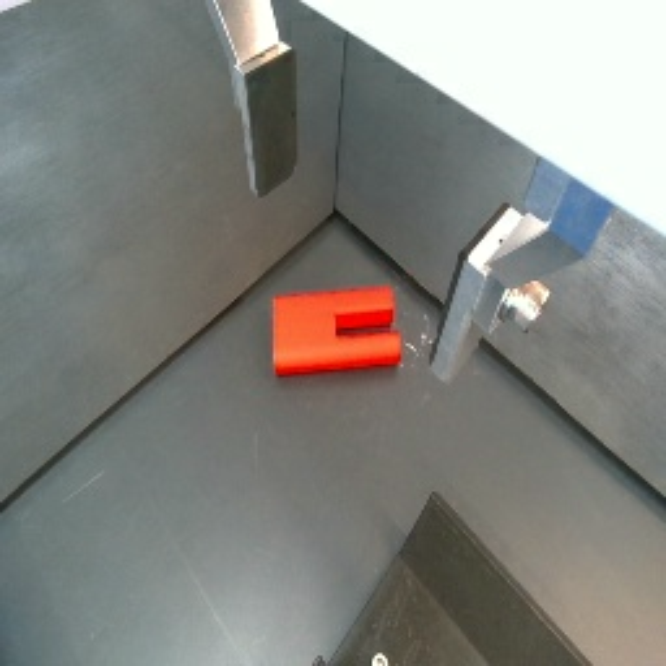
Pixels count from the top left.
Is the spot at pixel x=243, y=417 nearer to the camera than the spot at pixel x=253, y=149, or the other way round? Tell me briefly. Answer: The spot at pixel x=253, y=149.
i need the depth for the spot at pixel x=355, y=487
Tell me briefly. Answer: I'd say 29 centimeters.
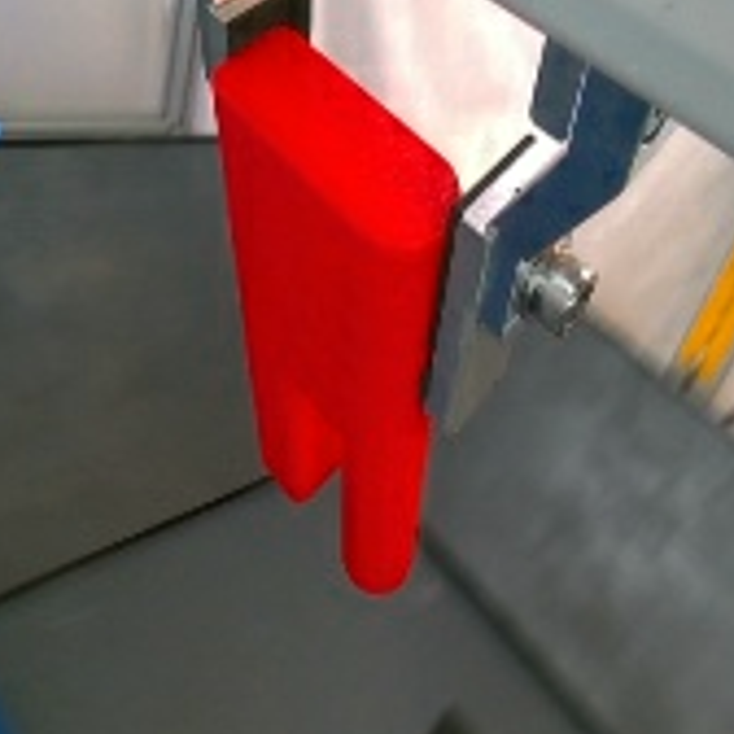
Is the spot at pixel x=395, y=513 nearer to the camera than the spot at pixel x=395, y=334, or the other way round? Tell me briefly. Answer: The spot at pixel x=395, y=334.
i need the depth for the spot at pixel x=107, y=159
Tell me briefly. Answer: I'd say 47 centimeters.
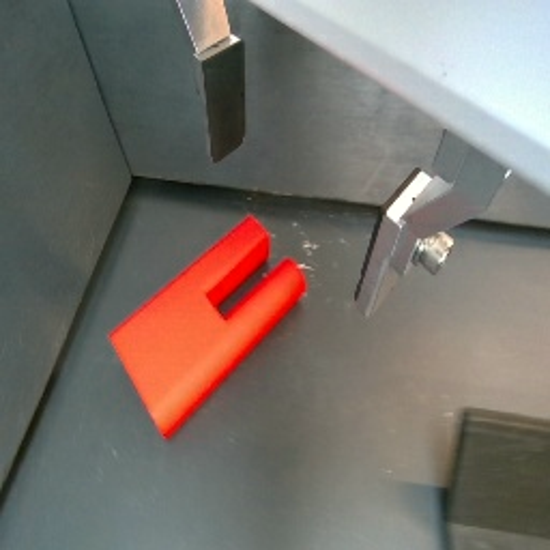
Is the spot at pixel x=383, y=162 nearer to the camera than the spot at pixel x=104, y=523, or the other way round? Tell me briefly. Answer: The spot at pixel x=104, y=523.
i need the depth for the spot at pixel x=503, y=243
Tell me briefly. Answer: I'd say 24 centimeters.
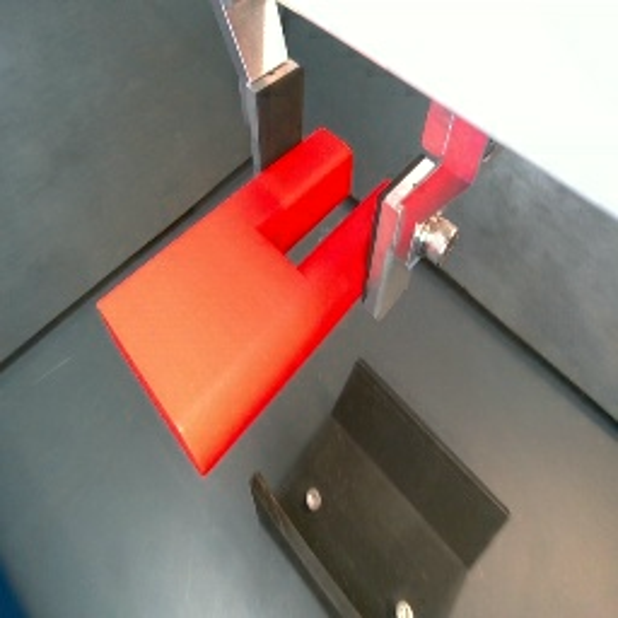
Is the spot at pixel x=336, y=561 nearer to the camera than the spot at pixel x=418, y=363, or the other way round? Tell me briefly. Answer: The spot at pixel x=336, y=561.
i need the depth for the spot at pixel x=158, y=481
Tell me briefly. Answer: I'd say 27 centimeters.
